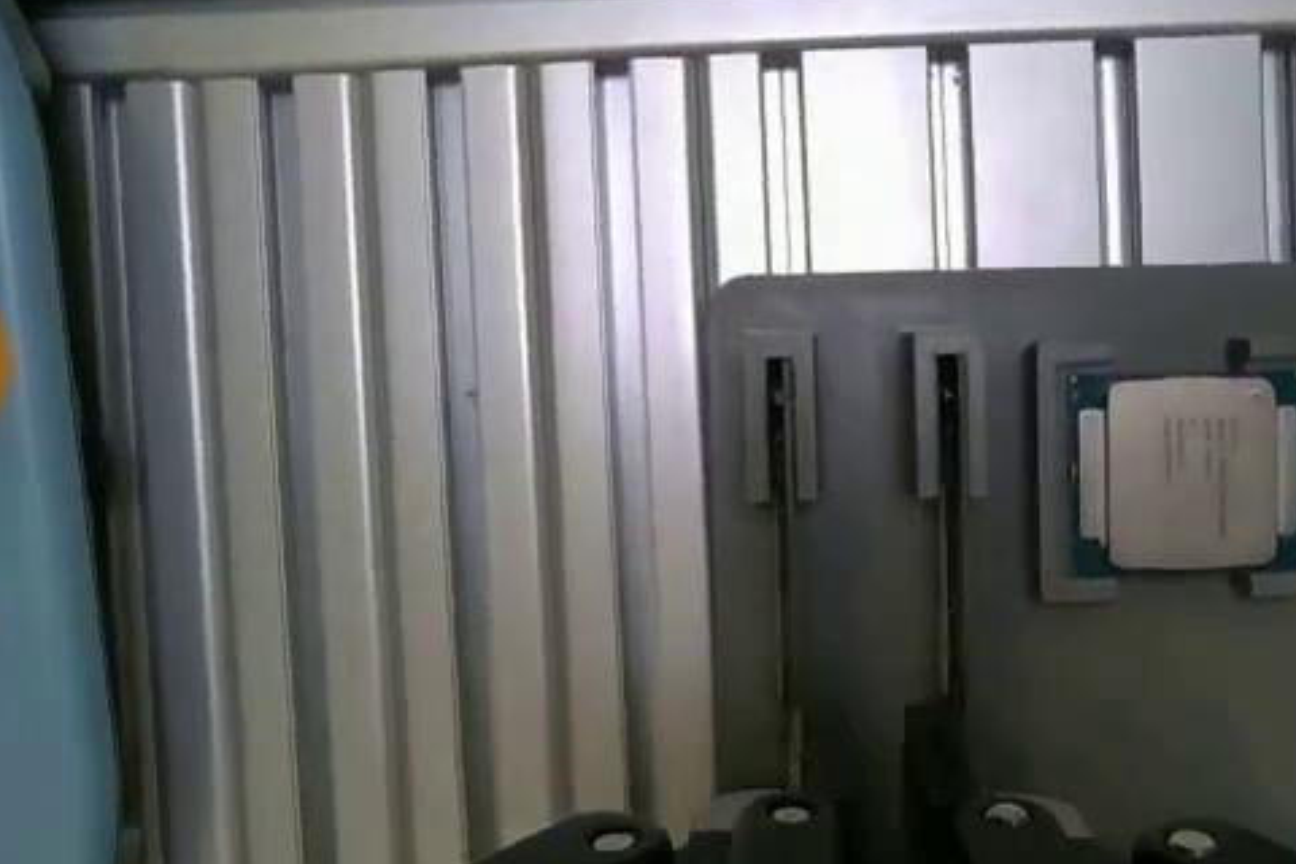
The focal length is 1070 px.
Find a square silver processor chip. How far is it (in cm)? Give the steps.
Pixel: (1194, 444)
Edges: (1193, 376), (1193, 568)
Span in the image = 568 - 376 = 192 px
Physical span ≈ 4.2 cm
Depth = focal length × physical span / span in the image = 1070 × 4.2 / 192 = 23.4 cm
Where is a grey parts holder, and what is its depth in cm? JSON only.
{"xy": [1183, 695], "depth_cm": 24.7}
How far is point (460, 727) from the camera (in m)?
0.255
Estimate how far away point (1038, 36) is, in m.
0.253
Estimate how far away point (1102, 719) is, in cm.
24.7
